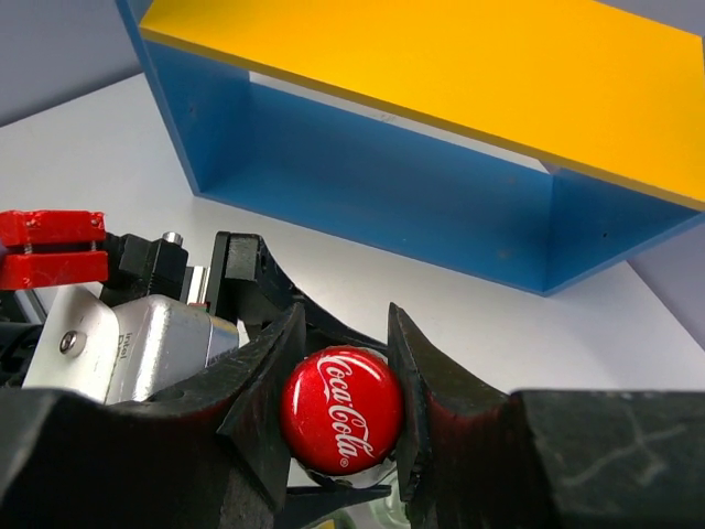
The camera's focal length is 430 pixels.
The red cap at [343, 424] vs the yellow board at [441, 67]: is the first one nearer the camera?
Yep.
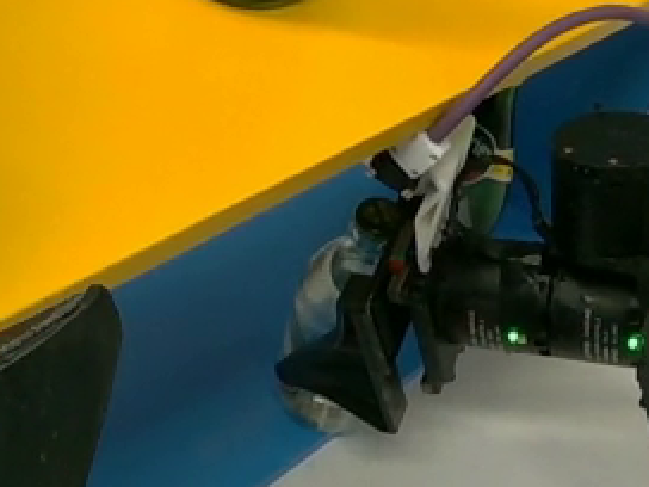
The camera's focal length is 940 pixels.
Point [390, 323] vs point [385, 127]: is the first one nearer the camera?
Nope.
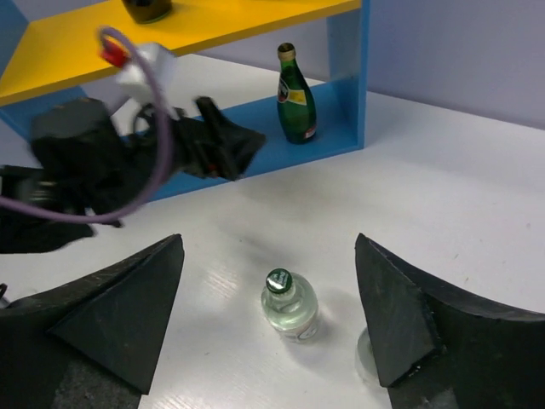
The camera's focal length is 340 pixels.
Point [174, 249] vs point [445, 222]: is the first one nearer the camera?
Yep.
